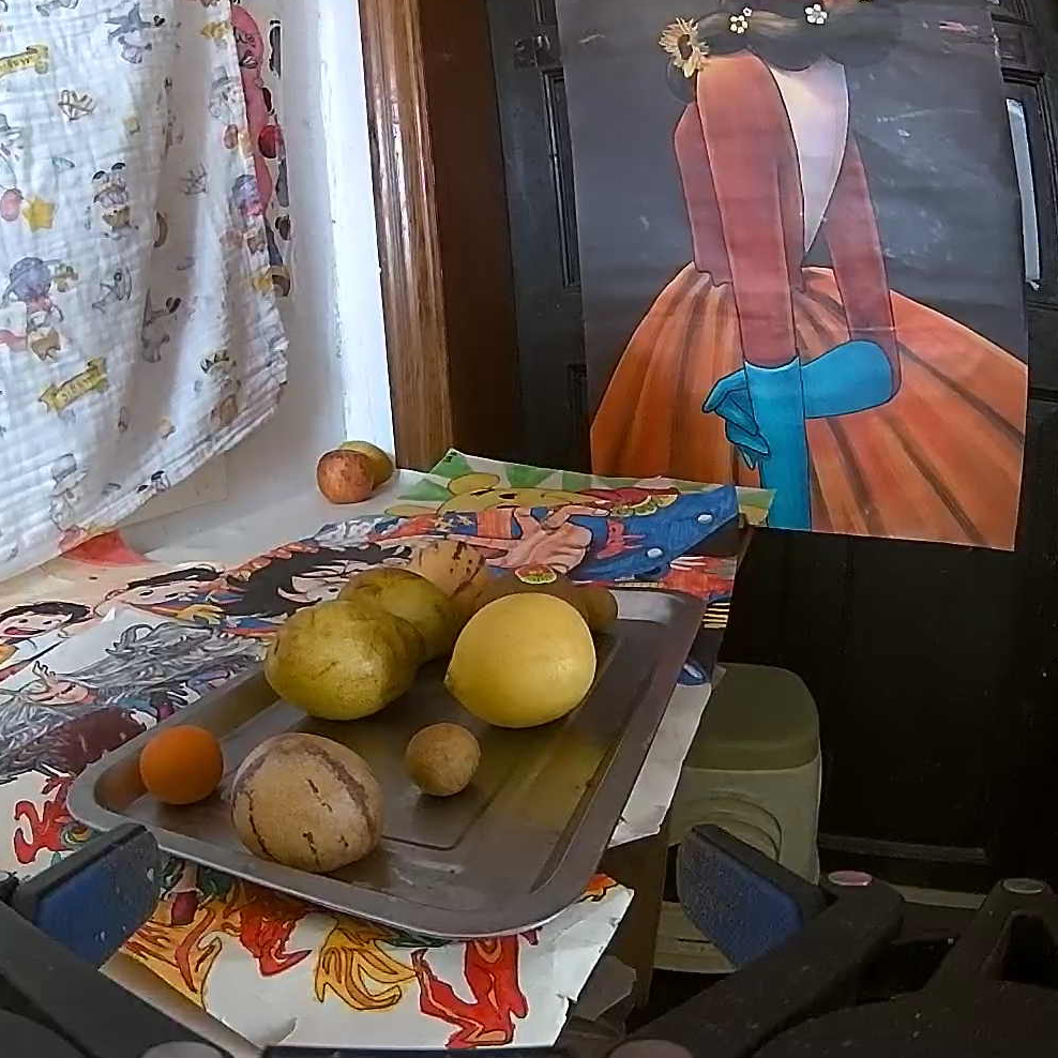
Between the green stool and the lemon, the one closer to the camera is the lemon.
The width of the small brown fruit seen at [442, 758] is 1.1 inches.
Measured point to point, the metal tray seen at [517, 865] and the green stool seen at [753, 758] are 25.4 inches apart.
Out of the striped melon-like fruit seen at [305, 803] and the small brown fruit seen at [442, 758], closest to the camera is the striped melon-like fruit.
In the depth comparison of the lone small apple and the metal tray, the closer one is the metal tray.
